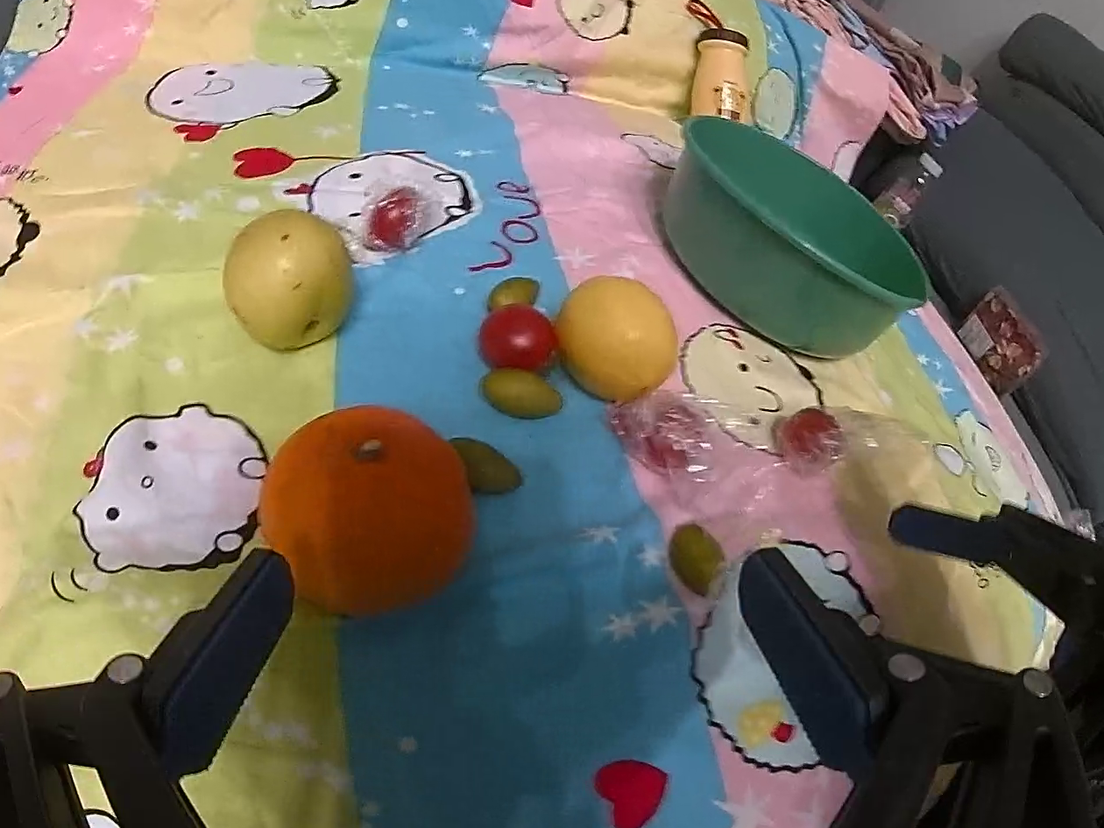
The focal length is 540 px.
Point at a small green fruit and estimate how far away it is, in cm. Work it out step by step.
Location: (520, 394)
Edges: (482, 393), (560, 393)
Apparent size = 560 - 482 = 78 px
Real size: about 3.2 cm
Distance from the camera = focal length * real size / apparent size = 540 * 3.2 / 78 = 22.2 cm
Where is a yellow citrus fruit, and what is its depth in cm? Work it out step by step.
Location: (617, 336)
Edges: (587, 280), (644, 394)
Apparent size = sqrt((644 - 587)^2 + (394 - 280)^2) = 127 px
Real size: about 5.5 cm
Distance from the camera = focal length * real size / apparent size = 540 * 5.5 / 127 = 23.4 cm
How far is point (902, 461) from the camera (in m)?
0.283
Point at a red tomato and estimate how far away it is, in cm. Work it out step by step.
Location: (514, 336)
Edges: (479, 334), (556, 340)
Apparent size = sqrt((556 - 479)^2 + (340 - 334)^2) = 77 px
Real size: about 3.3 cm
Distance from the camera = focal length * real size / apparent size = 540 * 3.3 / 77 = 23.1 cm
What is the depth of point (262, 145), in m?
0.297
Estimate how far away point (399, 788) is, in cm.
12.0
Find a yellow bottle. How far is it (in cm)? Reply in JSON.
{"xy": [719, 82], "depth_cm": 49.8}
